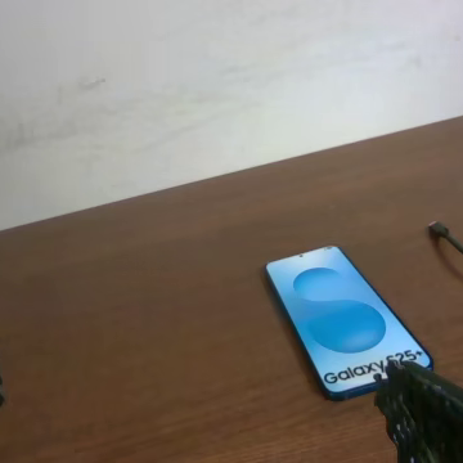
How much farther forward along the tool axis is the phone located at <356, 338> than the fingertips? 16.9 centimetres
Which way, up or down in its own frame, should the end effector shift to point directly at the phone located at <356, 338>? down
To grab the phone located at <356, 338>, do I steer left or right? right
